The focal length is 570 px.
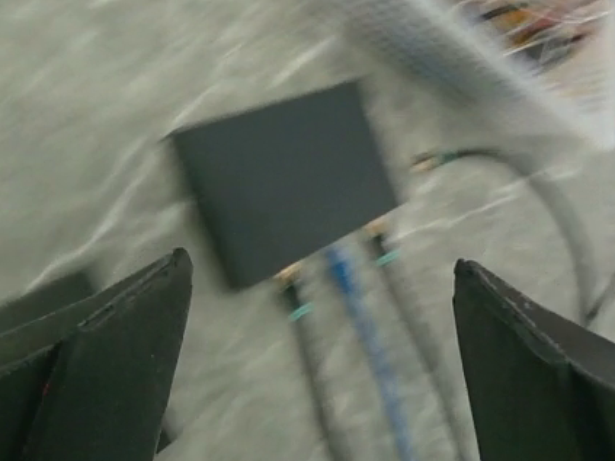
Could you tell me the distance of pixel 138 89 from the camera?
13.18 inches

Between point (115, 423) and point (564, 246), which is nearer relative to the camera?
point (115, 423)

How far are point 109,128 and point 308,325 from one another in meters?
0.178

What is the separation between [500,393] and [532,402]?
18 mm

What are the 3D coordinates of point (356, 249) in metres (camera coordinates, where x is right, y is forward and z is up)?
(0.037, 0.427, -0.014)

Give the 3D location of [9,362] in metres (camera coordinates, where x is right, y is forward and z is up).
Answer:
(-0.041, 0.082, -0.018)

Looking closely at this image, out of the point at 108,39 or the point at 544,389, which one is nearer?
the point at 544,389

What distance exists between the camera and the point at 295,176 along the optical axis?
367mm

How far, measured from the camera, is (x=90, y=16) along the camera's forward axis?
32.2cm

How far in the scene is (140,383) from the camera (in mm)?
119

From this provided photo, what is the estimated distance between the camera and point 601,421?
0.065 meters

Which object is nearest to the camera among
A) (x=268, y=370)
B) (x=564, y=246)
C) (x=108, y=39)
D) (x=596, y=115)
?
(x=108, y=39)

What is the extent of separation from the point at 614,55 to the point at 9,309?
54.9 centimetres

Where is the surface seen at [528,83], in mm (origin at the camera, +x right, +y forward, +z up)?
(167, 414, 111)

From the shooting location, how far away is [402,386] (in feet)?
1.439

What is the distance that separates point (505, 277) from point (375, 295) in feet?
0.586

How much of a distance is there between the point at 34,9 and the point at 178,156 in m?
0.106

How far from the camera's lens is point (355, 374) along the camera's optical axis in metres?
0.411

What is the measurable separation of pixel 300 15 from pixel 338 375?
0.264 m

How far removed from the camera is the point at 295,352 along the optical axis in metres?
0.382

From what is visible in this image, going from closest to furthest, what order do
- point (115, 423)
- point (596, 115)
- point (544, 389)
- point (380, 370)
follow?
point (544, 389)
point (115, 423)
point (380, 370)
point (596, 115)

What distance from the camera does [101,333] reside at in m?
0.100

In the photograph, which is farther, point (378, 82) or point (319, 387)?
point (378, 82)
